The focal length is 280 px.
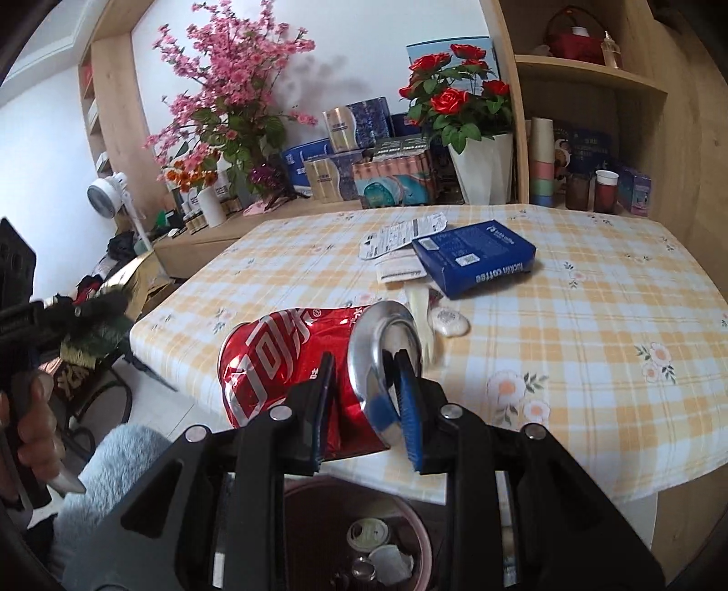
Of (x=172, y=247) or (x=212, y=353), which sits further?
(x=172, y=247)

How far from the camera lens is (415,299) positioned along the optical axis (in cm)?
33.7

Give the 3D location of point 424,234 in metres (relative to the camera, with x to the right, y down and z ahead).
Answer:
(0.099, -0.095, 0.450)

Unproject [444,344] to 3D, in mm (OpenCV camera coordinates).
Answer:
(87, 58, 293)

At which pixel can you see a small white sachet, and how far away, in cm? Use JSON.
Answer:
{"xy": [450, 323], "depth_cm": 30.0}

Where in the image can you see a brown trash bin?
(421, 538)

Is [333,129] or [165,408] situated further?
[165,408]

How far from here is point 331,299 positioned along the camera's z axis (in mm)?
412

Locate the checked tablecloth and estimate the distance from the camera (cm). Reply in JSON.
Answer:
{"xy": [591, 318], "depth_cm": 25.8}

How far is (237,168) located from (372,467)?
1282mm

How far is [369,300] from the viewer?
1.277 feet

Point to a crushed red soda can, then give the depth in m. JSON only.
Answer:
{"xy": [291, 359], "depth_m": 0.139}

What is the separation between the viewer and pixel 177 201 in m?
1.526

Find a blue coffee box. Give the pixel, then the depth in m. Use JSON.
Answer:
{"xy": [475, 259], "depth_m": 0.340}

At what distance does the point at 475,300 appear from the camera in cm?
33.9

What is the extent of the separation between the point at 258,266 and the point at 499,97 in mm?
660

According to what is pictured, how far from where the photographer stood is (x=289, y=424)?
0.075 meters

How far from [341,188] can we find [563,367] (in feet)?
2.813

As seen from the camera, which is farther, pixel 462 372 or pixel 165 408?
pixel 165 408

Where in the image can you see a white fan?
(107,191)

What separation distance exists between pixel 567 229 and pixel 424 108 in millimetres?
399

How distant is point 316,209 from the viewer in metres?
0.938

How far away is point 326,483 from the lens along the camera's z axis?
12.86 inches
